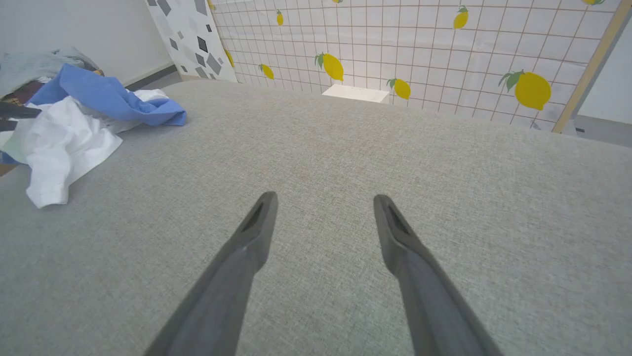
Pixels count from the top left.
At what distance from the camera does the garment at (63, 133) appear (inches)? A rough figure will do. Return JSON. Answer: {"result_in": 11}
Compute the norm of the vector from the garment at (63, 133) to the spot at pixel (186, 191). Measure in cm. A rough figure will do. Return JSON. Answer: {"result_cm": 19}
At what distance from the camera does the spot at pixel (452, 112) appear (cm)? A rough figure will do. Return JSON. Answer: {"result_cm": 74}
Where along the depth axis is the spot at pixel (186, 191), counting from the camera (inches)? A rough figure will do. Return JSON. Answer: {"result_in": 9}
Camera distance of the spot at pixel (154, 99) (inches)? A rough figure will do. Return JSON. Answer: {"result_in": 15}
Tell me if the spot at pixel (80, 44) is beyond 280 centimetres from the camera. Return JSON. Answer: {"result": false}
